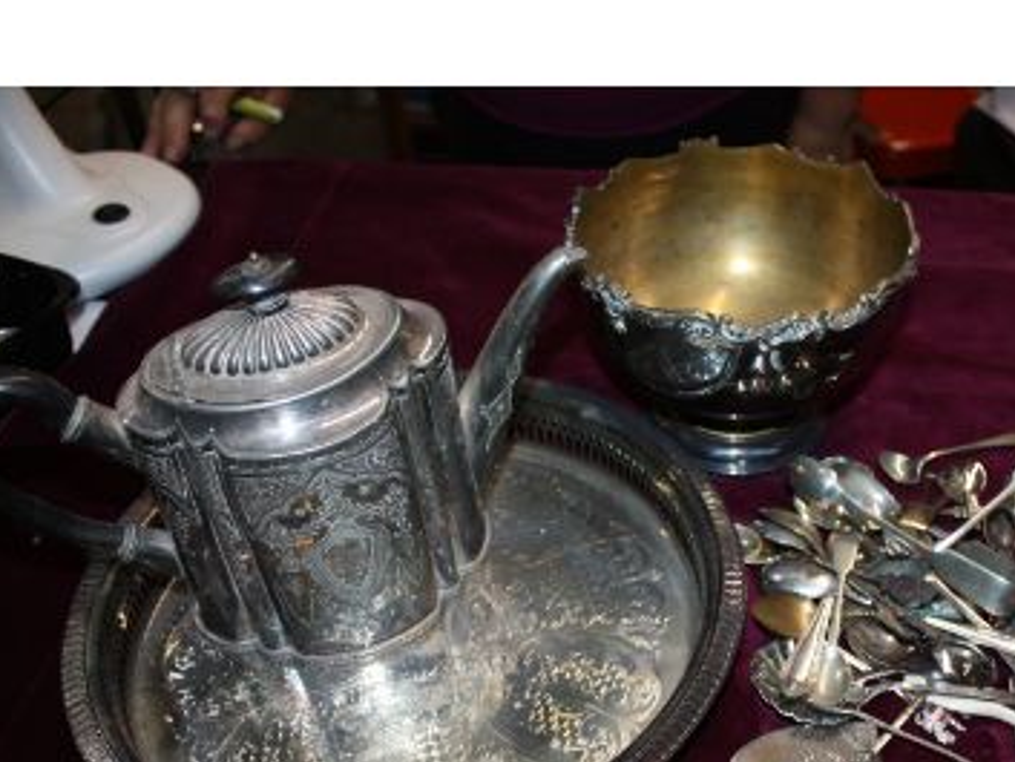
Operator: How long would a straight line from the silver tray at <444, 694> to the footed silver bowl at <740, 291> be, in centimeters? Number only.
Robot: 32.9
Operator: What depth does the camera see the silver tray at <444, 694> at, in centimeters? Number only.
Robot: 72.8
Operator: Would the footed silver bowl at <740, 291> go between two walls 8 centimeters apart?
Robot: No.
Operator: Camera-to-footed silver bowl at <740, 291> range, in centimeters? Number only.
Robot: 93.5
